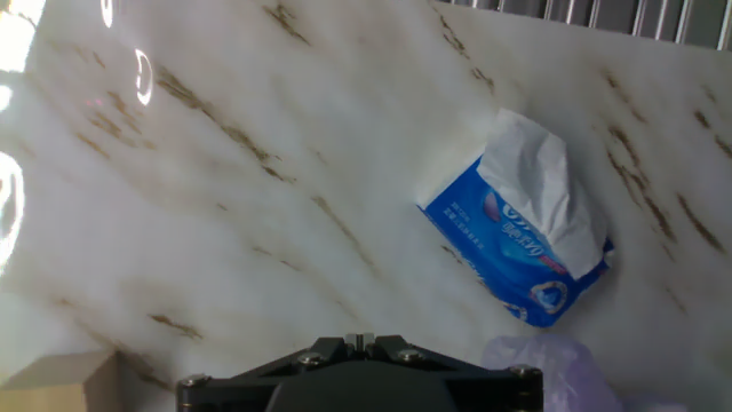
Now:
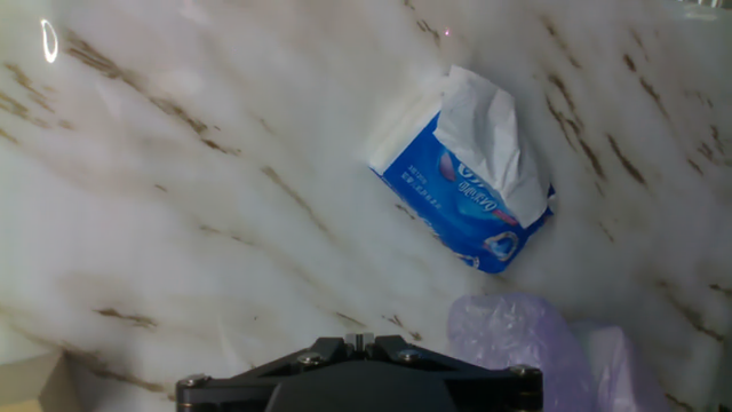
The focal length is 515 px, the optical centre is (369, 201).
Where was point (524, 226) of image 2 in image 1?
[574, 276]
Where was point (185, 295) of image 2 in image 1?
[232, 312]
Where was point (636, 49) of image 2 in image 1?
[709, 106]
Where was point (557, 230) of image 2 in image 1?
[619, 292]
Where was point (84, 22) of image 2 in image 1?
[174, 58]
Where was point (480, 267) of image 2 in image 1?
[528, 319]
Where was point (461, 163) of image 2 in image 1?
[506, 203]
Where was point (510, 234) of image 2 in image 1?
[558, 283]
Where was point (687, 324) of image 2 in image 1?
out of view
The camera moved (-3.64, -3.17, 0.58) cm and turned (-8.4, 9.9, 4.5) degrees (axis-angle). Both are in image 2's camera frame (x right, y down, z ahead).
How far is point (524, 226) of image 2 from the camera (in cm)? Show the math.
Same point in image 1: (574, 276)
Lens distortion: small
Without the rotation = (574, 276) rotated by (8.4, -9.9, -4.5) degrees = (477, 186)
Shift in x = 477 − 524 = -47 px
Pixels from centre = 477 − 369 = 108 px
Depth = (focal length × move right − pixels from centre × move ahead) / shift = (515 × (-3.64) − 108 × 0.58) / (-47) = (-1874.6 − 62.64) / (-47) = -1937.24 / (-47) = 41.2 cm
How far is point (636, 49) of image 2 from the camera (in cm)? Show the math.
Same point in image 1: (709, 106)
Lens distortion: small
Without the rotation = (709, 106) rotated by (8.4, -9.9, -4.5) degrees = (593, 16)
Shift in x = 593 − 636 = -43 px
Pixels from centre = 593 − 369 = 224 px
Depth = (focal length × move right − pixels from centre × move ahead) / shift = (515 × (-3.64) − 224 × 0.58) / (-43) = (-1874.6 − 129.92) / (-43) = -2004.52 / (-43) = 46.6 cm
